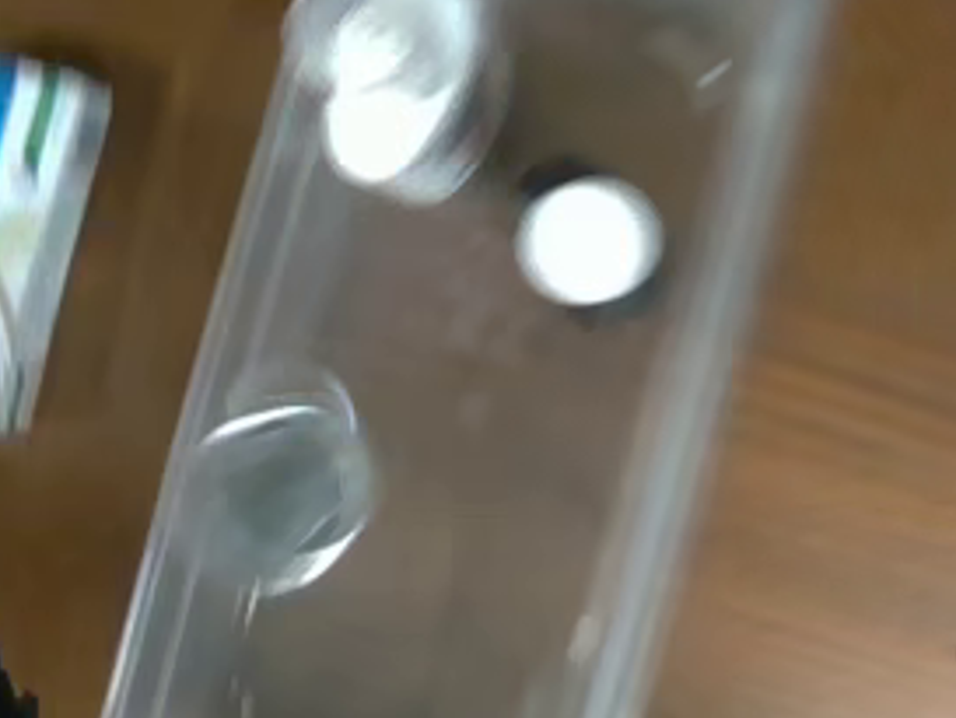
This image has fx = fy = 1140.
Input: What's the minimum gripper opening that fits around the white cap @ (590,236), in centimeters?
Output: Maybe 3.5 cm.
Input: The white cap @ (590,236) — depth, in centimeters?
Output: I'd say 27.3 cm.
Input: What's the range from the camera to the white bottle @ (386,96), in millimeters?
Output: Roughly 292 mm.
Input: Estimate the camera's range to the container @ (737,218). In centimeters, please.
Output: Estimated at 38.8 cm.
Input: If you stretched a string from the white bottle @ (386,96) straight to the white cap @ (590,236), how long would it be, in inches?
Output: I'd say 2.6 in.
